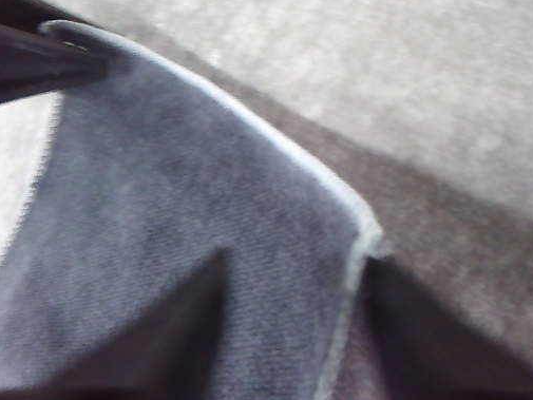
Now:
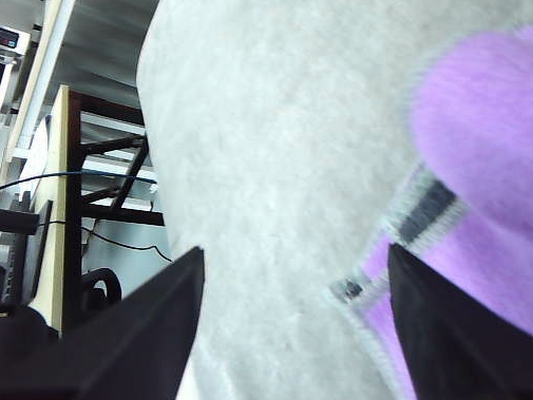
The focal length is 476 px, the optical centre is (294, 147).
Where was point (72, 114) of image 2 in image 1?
out of view
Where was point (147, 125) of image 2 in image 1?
out of view
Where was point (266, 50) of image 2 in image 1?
out of view
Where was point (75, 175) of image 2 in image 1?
out of view
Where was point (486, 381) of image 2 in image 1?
on the gripper
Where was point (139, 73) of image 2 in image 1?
out of view
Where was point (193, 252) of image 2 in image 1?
on the gripper
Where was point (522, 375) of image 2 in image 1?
on the gripper
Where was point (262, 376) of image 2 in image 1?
out of view
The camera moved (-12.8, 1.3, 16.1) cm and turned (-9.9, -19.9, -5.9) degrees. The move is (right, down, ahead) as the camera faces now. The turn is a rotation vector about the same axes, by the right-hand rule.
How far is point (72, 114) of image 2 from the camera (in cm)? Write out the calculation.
Same point in image 1: out of view, so can't triangulate
Depth ≈ 111.7 cm
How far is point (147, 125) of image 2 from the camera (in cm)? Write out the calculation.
Same point in image 1: out of view, so can't triangulate
Depth ≈ 50.1 cm
